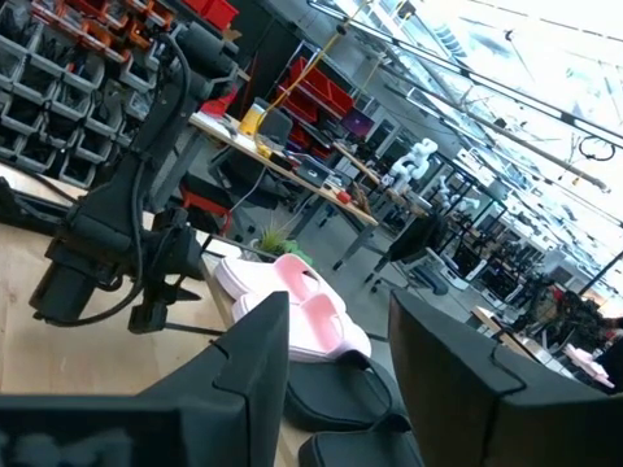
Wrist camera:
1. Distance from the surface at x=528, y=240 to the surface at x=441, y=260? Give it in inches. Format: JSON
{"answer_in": 56.3}
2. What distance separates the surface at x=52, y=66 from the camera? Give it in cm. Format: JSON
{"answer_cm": 180.0}
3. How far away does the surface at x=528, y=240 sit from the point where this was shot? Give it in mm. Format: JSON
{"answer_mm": 4999}
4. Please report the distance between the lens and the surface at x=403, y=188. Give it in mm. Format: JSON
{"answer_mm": 4049}
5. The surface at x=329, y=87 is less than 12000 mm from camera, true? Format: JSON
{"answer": true}
